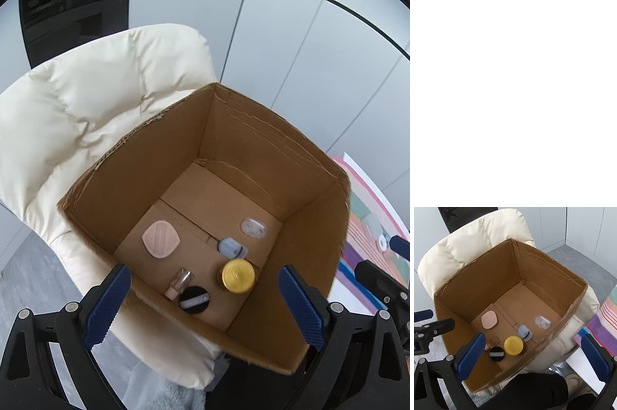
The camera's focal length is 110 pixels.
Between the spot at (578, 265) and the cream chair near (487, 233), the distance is 97 cm.
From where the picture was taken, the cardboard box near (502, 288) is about 45 cm away.
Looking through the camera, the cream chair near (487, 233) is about 39 cm away.
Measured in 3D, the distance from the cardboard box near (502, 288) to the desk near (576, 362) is 37 cm.
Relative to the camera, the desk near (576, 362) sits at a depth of 27 cm.
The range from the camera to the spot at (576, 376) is 52 cm.
